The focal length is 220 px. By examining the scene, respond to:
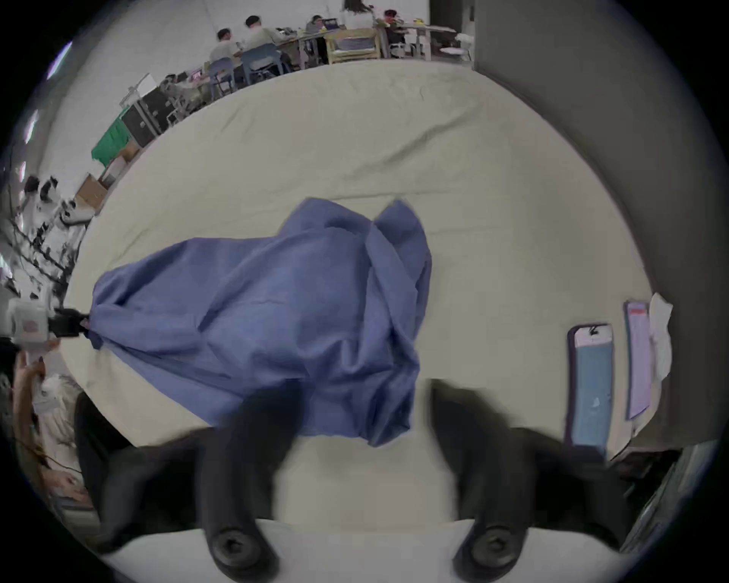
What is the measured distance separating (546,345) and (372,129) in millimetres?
392

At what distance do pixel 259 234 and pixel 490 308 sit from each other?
10.16 inches

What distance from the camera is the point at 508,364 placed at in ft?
0.520

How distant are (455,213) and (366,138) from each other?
195 mm

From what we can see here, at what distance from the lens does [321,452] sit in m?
0.145

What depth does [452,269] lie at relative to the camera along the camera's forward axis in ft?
0.638

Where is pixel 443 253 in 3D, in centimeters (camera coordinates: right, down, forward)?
(7.8, -3.8, 20.2)

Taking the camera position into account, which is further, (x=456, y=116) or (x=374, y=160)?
(x=456, y=116)

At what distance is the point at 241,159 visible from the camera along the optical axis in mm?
309

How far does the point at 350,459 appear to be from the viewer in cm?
14.2

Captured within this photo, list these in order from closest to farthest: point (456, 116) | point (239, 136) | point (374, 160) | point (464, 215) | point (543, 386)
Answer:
point (543, 386) → point (464, 215) → point (374, 160) → point (456, 116) → point (239, 136)

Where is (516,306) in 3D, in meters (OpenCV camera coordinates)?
(0.147, 0.014, 0.176)

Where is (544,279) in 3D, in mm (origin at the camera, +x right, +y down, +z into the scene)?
(196, -13, 182)

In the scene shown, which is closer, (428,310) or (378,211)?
(428,310)

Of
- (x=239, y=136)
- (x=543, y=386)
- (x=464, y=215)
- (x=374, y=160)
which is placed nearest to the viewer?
(x=543, y=386)

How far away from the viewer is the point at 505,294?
181mm

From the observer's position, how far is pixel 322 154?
279mm

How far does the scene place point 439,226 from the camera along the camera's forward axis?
213mm

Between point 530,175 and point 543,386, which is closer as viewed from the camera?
point 543,386

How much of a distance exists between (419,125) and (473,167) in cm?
13.6

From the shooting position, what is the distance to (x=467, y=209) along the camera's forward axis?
21.9cm

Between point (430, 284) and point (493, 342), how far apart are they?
0.258ft

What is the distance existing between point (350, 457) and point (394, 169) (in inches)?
12.47
